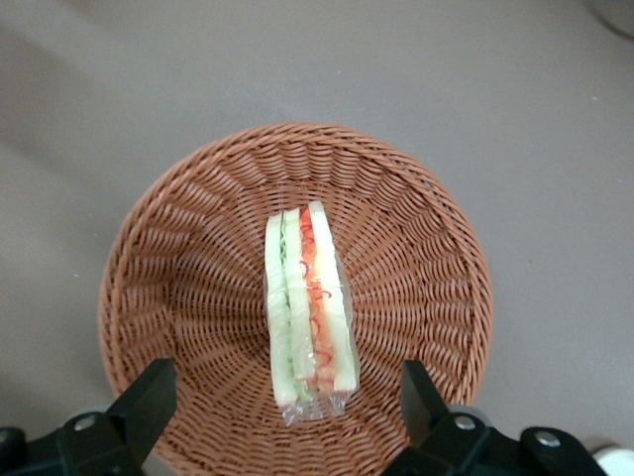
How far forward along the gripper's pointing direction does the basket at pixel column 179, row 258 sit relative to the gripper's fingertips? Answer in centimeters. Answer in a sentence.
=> Counting only the direction the gripper points, the basket at pixel column 179, row 258 is ahead of the jaw tips by 16.2 cm.
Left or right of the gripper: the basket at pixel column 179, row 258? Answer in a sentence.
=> In the photo, the basket at pixel column 179, row 258 is found to the left of the gripper.
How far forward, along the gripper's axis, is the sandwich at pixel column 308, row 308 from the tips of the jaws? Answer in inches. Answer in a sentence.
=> The forward distance from the fingertips along the gripper's pointing direction to the sandwich at pixel column 308, row 308 is 3.0 in.
